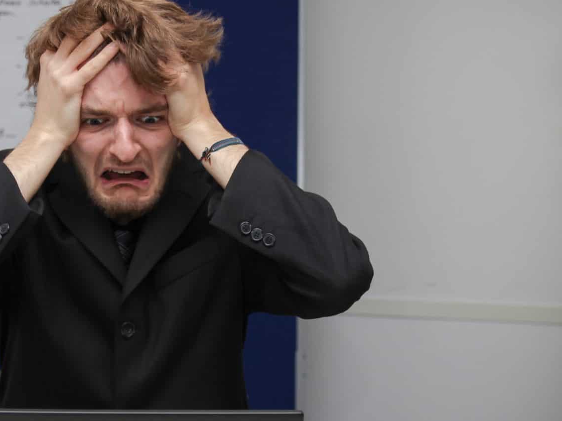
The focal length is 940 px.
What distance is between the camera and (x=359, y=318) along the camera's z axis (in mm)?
3155

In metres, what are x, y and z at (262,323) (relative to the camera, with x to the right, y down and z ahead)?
(-0.06, 0.34, 2.84)

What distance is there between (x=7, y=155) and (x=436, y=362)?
193 cm

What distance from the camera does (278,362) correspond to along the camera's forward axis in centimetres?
284

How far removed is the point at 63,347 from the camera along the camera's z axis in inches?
65.5

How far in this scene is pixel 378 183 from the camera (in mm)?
3156

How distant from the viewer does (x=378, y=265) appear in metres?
3.16

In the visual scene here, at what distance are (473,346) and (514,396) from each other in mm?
213

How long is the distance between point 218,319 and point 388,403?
156cm

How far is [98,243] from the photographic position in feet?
5.53

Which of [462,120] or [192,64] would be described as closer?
[192,64]

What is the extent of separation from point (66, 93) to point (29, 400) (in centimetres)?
57

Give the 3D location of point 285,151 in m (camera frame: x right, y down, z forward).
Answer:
(0.01, -0.18, 2.85)

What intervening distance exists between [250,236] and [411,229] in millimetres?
1668

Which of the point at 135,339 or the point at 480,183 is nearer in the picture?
the point at 135,339

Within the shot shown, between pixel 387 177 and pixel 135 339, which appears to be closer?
pixel 135 339

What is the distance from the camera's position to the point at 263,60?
9.35 feet

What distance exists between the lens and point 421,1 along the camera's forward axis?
3163 mm

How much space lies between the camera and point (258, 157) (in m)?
1.65

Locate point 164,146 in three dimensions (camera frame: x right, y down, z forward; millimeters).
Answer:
(-214, -118, 1720)

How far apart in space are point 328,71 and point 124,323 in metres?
1.66
